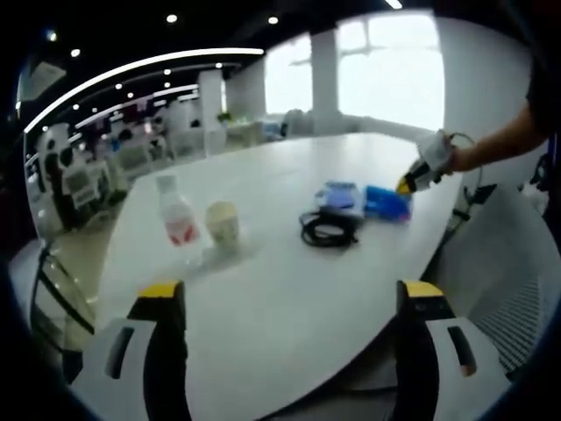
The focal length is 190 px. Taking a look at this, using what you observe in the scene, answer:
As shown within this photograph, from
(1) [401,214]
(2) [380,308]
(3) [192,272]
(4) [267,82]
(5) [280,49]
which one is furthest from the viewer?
(4) [267,82]

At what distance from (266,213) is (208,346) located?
1.106 ft

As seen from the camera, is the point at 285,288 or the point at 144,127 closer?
the point at 285,288

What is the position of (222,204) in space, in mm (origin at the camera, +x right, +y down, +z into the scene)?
(-128, -3, 349)

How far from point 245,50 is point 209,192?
4.546 metres

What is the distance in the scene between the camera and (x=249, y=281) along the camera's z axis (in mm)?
282

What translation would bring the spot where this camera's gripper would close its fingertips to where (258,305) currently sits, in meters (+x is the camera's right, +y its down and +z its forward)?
(-0.041, 0.094, 0.118)

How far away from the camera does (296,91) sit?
344.5 cm

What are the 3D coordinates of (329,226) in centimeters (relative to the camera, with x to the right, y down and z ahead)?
(9.1, 4.6, 40.6)

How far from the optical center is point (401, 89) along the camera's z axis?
70.40 inches

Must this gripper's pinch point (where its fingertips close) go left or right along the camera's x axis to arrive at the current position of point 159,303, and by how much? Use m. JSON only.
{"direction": "left", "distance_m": 0.060}

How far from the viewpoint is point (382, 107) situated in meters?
2.147

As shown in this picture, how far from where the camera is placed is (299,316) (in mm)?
225

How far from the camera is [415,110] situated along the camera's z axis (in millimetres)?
1773

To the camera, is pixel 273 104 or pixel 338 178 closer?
pixel 338 178

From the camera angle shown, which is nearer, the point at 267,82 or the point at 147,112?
the point at 147,112

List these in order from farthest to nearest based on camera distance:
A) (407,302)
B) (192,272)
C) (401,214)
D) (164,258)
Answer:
(401,214), (164,258), (192,272), (407,302)

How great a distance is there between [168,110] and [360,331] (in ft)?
9.260

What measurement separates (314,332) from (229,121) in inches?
149.04

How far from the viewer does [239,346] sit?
0.598 feet

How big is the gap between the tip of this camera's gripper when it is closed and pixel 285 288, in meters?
0.165

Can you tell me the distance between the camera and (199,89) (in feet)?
14.088

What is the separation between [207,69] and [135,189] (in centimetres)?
555.8

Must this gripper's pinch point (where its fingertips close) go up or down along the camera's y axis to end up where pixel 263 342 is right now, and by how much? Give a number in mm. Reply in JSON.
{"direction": "down", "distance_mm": 124}

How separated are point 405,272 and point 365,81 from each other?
9.479 feet

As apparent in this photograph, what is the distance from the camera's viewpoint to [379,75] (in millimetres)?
1933

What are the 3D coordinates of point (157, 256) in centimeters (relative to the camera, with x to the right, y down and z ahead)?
(-28.2, 10.9, 32.1)
